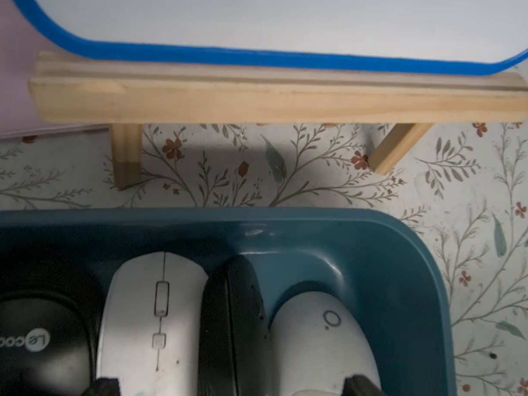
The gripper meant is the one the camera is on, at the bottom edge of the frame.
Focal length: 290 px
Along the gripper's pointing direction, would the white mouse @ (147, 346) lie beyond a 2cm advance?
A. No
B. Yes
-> B.
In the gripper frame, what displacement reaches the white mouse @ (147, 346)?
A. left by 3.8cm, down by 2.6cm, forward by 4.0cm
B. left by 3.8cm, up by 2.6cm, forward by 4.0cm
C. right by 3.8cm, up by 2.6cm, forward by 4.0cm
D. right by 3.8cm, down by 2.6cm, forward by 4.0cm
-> A.
